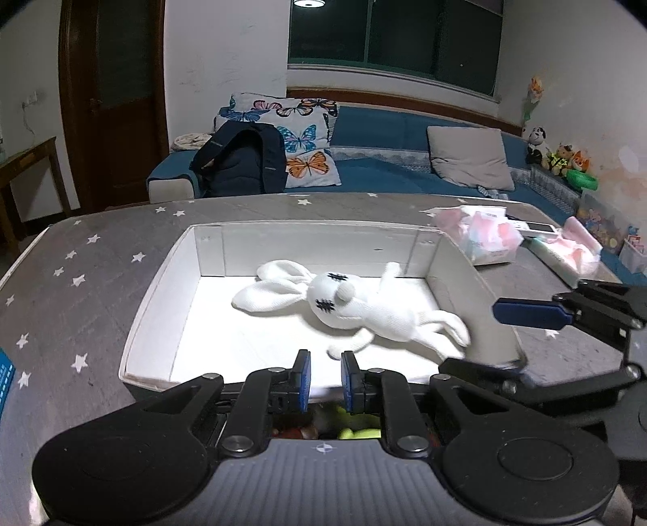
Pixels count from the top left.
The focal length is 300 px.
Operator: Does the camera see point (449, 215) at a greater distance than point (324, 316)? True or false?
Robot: True
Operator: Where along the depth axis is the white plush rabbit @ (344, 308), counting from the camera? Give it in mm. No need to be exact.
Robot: 257
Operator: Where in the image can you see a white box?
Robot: (162, 308)
